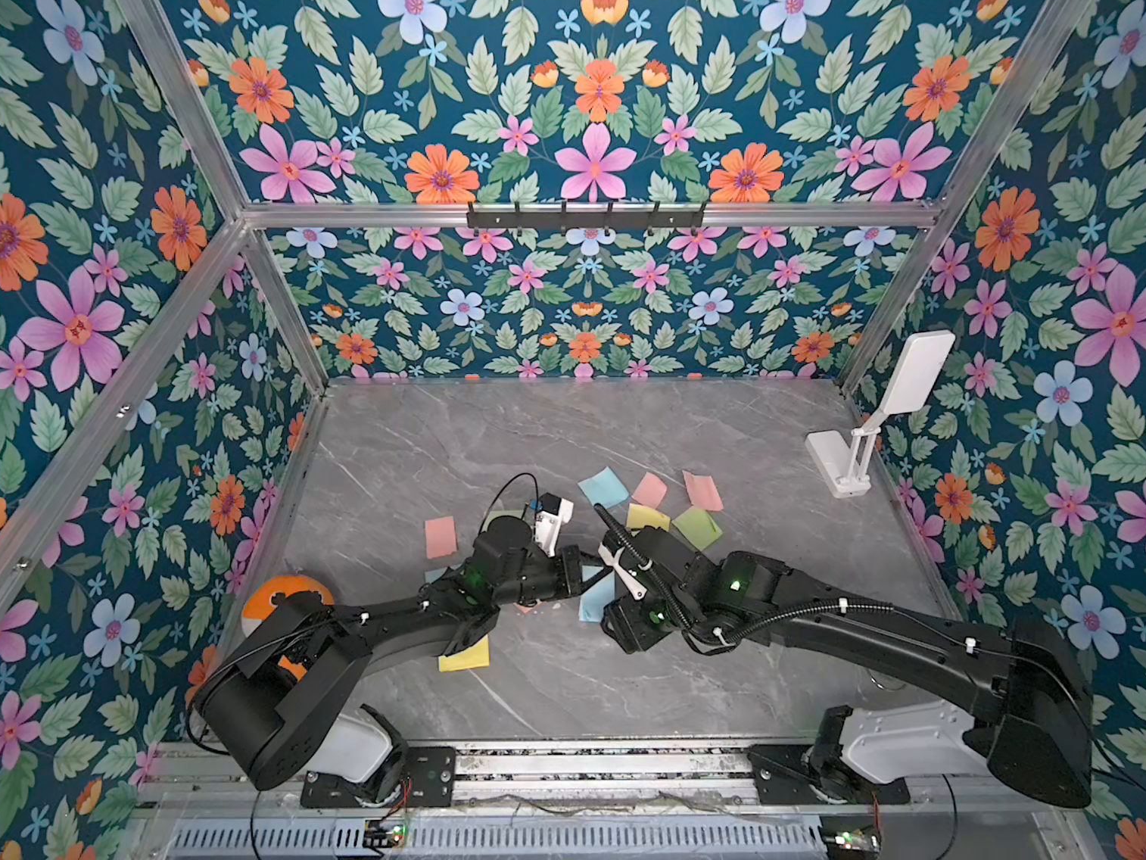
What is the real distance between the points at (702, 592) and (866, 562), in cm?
53.1
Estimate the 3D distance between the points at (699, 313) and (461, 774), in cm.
91.0
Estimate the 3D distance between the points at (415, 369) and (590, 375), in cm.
39.2
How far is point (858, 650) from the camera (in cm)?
48.4
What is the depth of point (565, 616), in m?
0.898
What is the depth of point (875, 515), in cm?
101.7
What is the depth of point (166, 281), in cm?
80.5
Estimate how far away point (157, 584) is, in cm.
78.9
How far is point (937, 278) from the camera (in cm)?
99.3
